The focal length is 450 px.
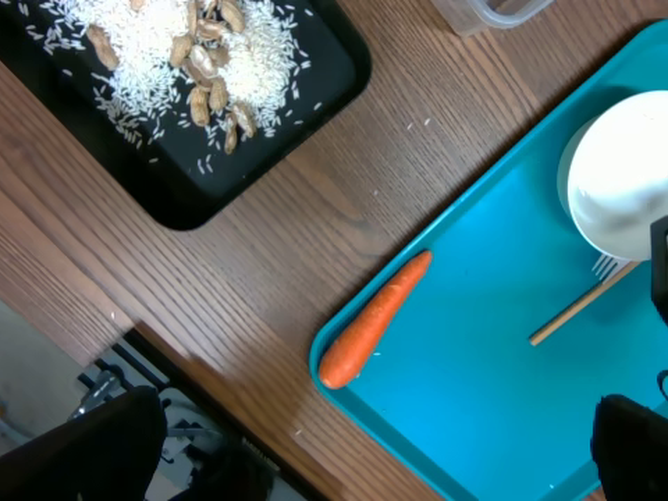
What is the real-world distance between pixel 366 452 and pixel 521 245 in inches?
9.21

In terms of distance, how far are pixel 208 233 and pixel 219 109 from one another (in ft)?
0.310

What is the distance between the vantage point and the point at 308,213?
35.8 cm

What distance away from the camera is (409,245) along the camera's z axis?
0.349 metres

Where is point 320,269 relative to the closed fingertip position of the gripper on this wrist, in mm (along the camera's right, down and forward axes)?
(-19, -19, 274)

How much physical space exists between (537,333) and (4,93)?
447 millimetres

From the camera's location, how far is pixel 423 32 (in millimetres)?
321

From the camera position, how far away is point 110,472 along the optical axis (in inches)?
3.25

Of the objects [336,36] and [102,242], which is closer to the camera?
[336,36]

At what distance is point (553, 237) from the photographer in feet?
1.162

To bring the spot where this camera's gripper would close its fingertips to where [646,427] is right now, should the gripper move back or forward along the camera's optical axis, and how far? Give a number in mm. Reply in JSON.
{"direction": "back", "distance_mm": 22}

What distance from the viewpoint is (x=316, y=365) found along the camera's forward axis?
381 millimetres

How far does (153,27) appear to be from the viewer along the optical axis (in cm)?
31.8

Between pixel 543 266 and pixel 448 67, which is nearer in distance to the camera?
pixel 448 67

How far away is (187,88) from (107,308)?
0.187 meters

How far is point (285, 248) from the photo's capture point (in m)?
0.365

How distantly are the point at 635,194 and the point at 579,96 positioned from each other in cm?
9.3

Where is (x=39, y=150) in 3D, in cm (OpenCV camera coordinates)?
(-21.4, -7.3, 35.1)

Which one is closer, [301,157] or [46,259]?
[301,157]

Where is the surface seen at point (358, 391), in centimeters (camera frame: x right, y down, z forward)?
(2.2, 12.4, 39.6)

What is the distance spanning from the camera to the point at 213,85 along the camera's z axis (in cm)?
32.5

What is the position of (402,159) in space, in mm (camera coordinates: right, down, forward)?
(53, -70, 344)

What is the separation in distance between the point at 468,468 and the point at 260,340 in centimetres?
23.1

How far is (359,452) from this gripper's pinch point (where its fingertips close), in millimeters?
354

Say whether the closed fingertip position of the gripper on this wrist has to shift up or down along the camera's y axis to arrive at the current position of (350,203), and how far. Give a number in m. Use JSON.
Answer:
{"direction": "up", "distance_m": 0.070}
